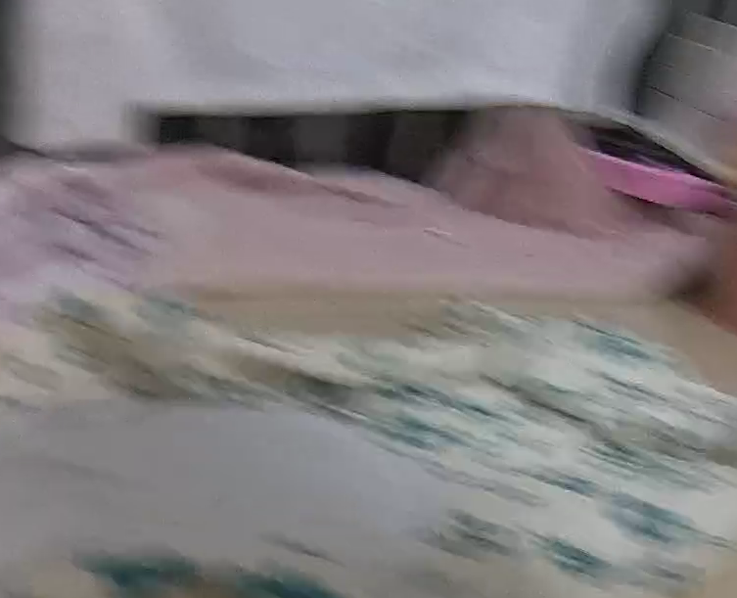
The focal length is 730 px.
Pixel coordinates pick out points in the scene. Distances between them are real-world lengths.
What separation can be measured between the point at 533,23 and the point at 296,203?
15.24 inches

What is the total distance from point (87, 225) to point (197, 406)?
0.785 ft

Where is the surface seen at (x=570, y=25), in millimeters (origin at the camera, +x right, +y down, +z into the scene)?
(238, -365, 871)

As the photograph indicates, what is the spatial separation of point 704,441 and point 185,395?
1.043 ft

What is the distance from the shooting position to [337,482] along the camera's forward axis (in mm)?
330

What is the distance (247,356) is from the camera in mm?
454

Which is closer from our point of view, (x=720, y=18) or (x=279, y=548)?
(x=279, y=548)

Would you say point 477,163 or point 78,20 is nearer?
point 78,20

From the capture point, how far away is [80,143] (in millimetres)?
758

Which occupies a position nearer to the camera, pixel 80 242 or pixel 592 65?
pixel 80 242

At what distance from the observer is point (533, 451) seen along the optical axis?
37.7cm

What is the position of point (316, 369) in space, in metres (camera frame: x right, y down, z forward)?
(-0.032, 0.043, 0.446)

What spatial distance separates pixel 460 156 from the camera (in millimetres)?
988

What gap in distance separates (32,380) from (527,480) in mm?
289

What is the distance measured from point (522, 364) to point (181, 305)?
0.250m

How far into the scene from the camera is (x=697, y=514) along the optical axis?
335 millimetres

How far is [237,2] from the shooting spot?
780mm

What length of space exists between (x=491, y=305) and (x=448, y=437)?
0.791 feet

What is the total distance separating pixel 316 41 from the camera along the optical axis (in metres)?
0.827

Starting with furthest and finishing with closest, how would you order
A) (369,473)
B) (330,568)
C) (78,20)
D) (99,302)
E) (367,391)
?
(78,20)
(99,302)
(367,391)
(369,473)
(330,568)

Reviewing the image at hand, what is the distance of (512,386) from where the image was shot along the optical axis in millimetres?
458

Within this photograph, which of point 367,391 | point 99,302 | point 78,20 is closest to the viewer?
point 367,391

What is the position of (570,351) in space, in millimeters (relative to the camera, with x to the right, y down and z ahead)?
(150, 38, 528)
